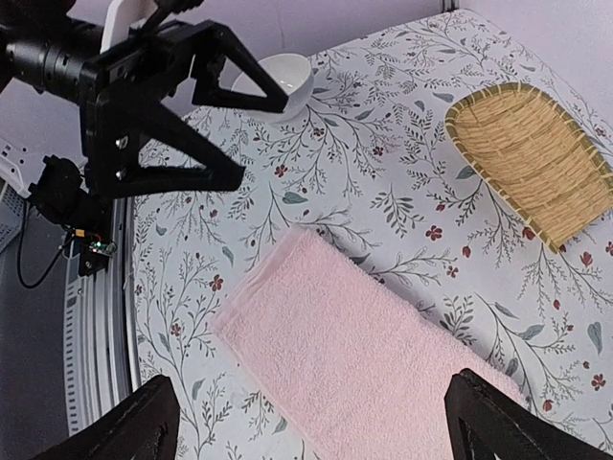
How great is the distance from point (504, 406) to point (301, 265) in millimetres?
280

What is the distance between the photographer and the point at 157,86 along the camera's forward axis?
0.176m

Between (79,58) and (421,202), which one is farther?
(421,202)

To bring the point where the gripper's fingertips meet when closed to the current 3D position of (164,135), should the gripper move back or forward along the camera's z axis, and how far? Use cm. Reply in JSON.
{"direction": "forward", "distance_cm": 4.3}

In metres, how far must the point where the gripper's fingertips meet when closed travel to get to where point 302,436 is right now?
0.221

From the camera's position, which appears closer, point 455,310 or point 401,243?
point 455,310

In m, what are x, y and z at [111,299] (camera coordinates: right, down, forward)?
(-0.285, 0.104, 0.408)

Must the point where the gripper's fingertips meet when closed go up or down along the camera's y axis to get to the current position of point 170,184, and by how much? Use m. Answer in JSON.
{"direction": "up", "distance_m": 0.075}

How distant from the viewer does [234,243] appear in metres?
0.387

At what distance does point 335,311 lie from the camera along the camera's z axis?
0.307m

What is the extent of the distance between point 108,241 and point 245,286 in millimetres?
270

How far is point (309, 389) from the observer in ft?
0.936

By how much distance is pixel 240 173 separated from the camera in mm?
157

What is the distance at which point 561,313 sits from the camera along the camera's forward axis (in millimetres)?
242

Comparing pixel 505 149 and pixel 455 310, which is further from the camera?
pixel 505 149

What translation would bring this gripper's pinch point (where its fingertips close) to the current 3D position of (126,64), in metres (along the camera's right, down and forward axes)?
(-0.099, -0.140, 0.049)

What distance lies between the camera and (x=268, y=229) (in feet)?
1.251

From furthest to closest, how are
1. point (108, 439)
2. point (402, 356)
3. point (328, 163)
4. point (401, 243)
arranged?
point (328, 163) → point (401, 243) → point (402, 356) → point (108, 439)

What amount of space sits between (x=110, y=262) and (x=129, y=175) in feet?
1.190

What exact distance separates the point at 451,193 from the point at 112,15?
13.46 inches

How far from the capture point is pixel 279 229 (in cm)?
37.7

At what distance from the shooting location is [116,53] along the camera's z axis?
137mm

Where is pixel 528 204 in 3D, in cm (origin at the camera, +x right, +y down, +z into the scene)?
(22.2, -2.3, 27.7)

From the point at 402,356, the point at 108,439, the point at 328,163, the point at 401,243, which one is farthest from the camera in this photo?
the point at 328,163

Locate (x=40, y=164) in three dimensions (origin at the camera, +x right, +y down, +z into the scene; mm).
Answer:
(-382, -91, 352)

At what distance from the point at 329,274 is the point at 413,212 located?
0.113 meters

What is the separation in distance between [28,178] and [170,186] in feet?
1.196
